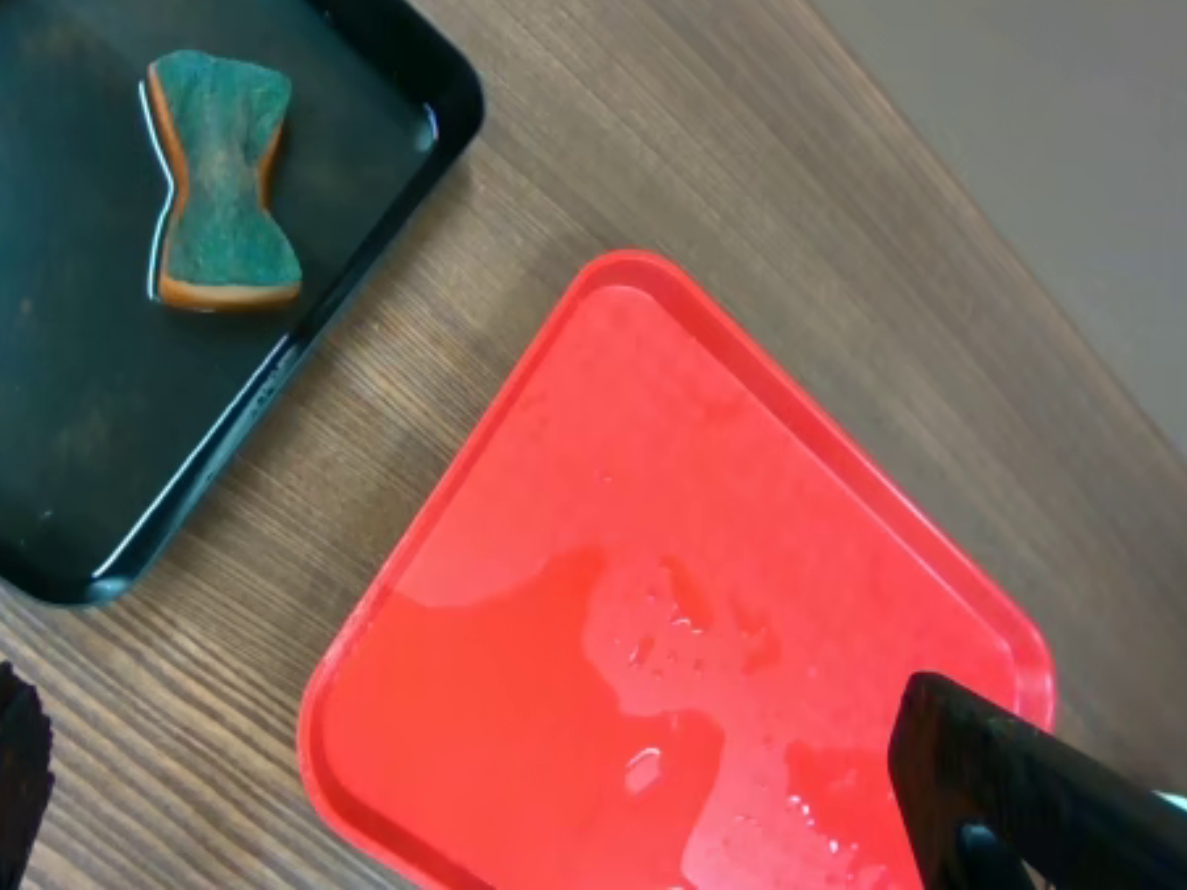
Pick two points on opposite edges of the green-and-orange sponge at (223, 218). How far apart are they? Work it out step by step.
Physical span ~ 9.6 cm
Opposite edges: (216, 57), (227, 311)
Span in the image = sqrt((227 - 216)**2 + (311 - 57)**2) = 254 px
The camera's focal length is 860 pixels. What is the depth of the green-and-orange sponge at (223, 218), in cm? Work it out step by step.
Distance from the camera = focal length * physical span / span in the image = 860 * 9.6 / 254 = 32.5 cm
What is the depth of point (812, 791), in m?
0.436
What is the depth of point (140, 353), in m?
0.323
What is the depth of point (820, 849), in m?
0.433
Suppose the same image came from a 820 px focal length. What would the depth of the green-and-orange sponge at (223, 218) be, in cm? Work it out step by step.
Distance from the camera = focal length * physical span / span in the image = 820 * 9.6 / 254 = 31.0 cm
